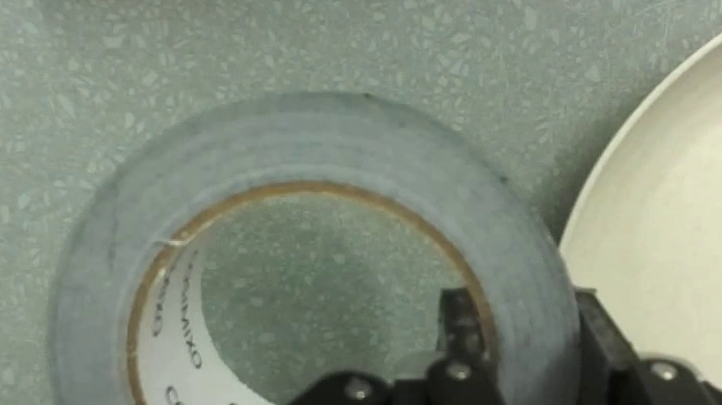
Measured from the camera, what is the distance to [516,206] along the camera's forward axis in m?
0.15

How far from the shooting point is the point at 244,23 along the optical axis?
272mm

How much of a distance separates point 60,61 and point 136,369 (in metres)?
0.16

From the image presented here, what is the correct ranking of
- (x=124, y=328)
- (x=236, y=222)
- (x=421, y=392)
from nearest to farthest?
(x=421, y=392) < (x=124, y=328) < (x=236, y=222)

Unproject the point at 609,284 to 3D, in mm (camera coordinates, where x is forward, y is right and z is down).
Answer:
(286, 103, 34)

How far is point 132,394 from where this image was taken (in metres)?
0.15

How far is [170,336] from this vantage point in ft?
0.58

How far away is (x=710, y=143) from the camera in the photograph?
0.28 metres

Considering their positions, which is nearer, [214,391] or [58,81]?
[214,391]

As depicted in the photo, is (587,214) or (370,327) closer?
(587,214)

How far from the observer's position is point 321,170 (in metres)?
0.15

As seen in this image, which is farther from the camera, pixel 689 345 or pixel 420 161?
pixel 689 345

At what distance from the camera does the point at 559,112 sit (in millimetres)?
279

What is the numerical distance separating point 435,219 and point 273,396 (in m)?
0.19

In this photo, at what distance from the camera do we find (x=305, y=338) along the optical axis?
301 mm

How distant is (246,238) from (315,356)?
6.0cm

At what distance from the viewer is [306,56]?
27.4 centimetres

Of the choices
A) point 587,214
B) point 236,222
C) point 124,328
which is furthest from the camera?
point 236,222

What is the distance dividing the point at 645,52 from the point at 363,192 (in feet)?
0.58

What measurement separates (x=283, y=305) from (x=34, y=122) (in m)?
0.12

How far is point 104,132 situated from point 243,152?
0.15 m

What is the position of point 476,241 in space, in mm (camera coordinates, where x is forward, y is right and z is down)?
(148, 25, 8)

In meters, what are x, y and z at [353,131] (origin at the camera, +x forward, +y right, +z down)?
(0.147, -0.002, -0.015)
